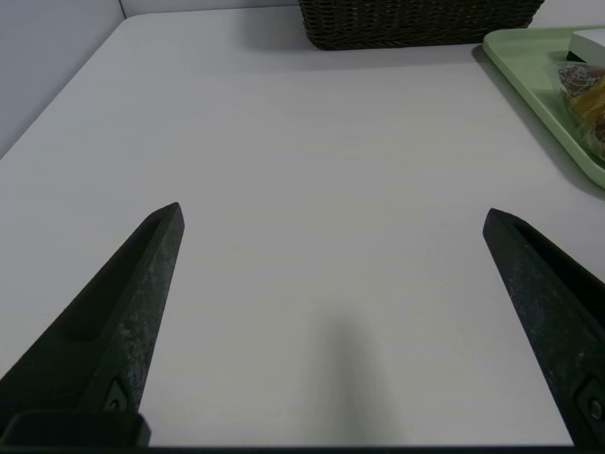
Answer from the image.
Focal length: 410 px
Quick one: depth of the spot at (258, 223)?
251 mm

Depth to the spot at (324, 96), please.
362 mm

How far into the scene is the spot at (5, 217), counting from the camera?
264 mm

